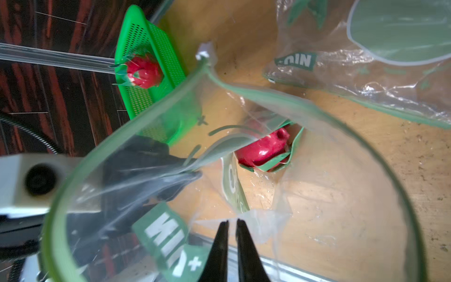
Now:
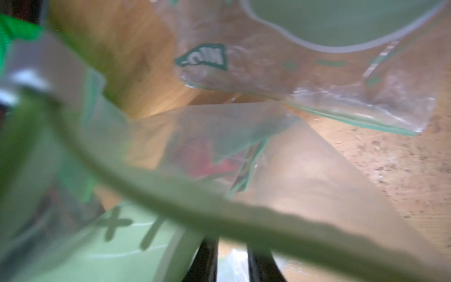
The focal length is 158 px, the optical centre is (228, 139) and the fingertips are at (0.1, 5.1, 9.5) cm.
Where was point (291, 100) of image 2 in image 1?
[357, 96]
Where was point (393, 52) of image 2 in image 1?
[439, 68]
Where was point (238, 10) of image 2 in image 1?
[334, 34]
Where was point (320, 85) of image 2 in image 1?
[384, 86]
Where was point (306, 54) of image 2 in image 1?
[378, 65]
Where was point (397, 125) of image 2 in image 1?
[437, 119]
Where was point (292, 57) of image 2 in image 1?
[366, 66]
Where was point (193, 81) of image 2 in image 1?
[276, 77]
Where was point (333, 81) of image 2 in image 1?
[393, 84]
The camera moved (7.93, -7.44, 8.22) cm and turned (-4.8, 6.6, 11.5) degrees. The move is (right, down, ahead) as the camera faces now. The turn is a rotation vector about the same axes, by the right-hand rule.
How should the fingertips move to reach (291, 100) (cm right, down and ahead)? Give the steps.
Match in image 1: (357, 96)
Lens distortion: small
Without the rotation = (357, 96) rotated by (4.8, -6.6, -11.5) degrees = (321, 63)
Shift in y = 63 - 100 = -37 px
Pixels from centre = 63 - 139 = -76 px
Depth = (focal length * move down - pixels from centre * move ahead) / shift = (158 * (-7.44) - (-76) * 8.22) / (-37) = (-1175.52 - (-624.72)) / (-37) = -550.8 / (-37) = 14.9 cm
Right of the camera ~ 6.0 cm
Down from the camera ~ -3.4 cm
Offset = (right, down, depth) - fingertips = (6.0, -3.4, 14.9) - (0.1, 5.1, 9.5) = (5.9, -8.5, 5.4) cm
Between the fingers? no
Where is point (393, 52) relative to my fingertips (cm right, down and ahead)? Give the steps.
Match in image 1: (439, 68)
Lens distortion: small
Without the rotation = (439, 68) rotated by (4.8, -6.6, -11.5) degrees = (386, 26)
Shift in y = 26 - 52 = -26 px
Pixels from centre = 26 - 139 = -113 px
Depth = (focal length * move down - pixels from centre * move ahead) / shift = (158 * (-7.44) - (-113) * 8.22) / (-26) = (-1175.52 - (-928.86)) / (-26) = -246.66 / (-26) = 9.5 cm
Right of the camera ~ 9.9 cm
Down from the camera ~ -4.9 cm
Offset = (right, down, depth) - fingertips = (9.9, -4.9, 9.5) - (0.1, 5.1, 9.5) = (9.8, -10.0, 0.0) cm
Between the fingers? no
